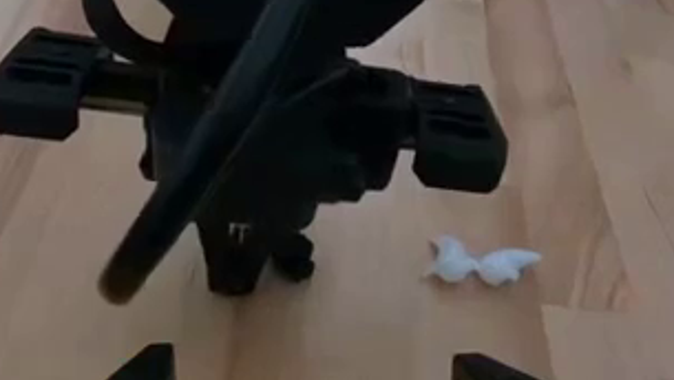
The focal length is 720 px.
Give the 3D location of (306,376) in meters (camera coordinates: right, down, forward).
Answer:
(-0.013, 0.077, 0.289)

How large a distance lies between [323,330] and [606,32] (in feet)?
1.11

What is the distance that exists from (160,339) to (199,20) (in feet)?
0.56

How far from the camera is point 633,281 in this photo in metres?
0.35

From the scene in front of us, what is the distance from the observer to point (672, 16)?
0.55 meters

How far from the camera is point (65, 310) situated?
0.974 feet

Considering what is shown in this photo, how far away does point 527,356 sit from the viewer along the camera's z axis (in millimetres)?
311

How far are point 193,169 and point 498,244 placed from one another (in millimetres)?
268

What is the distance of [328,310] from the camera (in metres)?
0.32

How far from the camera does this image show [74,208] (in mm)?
340

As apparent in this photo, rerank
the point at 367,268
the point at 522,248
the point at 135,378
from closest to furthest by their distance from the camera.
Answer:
the point at 135,378 → the point at 367,268 → the point at 522,248

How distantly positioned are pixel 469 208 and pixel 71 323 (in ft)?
0.67

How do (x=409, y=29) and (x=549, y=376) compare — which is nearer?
(x=549, y=376)

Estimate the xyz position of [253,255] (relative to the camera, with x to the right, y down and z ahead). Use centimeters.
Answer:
(-3.8, 2.9, 31.6)

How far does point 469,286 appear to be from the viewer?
33.6cm

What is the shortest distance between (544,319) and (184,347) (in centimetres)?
16.2

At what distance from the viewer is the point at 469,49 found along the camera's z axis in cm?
48.6

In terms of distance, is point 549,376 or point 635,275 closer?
point 549,376

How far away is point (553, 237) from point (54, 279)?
0.24m

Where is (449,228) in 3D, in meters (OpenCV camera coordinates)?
(0.056, 0.020, 0.363)

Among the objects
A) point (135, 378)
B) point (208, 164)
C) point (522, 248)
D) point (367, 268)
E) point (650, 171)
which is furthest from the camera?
point (650, 171)

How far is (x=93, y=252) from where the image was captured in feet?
1.05

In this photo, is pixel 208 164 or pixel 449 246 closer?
pixel 208 164
